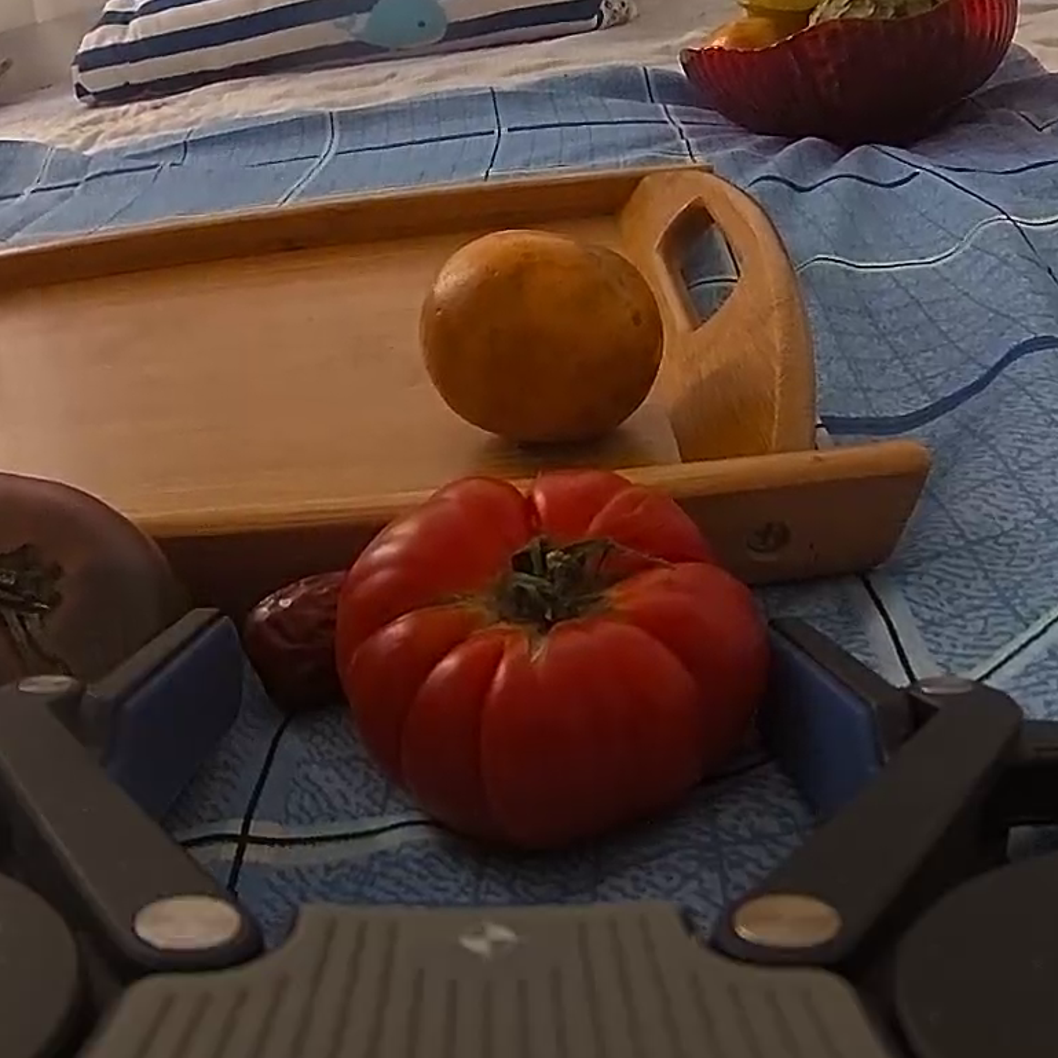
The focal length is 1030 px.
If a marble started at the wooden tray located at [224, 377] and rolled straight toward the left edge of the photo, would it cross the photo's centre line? no
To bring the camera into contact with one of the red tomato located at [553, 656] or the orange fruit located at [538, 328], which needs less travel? the red tomato
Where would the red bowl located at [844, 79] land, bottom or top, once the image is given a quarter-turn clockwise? bottom
